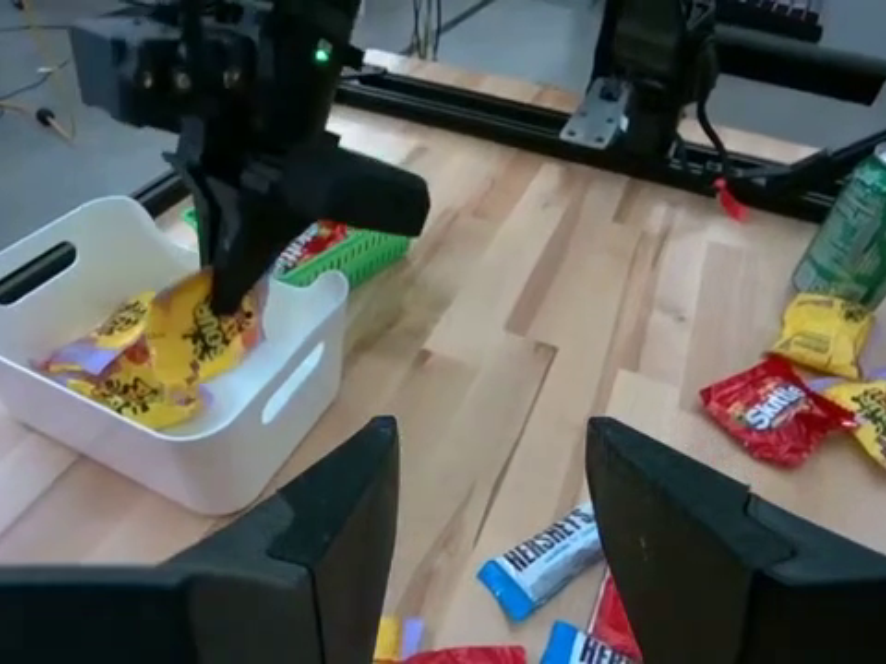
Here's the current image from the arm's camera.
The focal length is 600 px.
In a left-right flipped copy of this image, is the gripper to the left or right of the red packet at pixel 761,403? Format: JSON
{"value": "right"}

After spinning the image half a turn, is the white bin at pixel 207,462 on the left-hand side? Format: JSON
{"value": "no"}

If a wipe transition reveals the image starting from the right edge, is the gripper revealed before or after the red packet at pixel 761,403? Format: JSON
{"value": "after"}

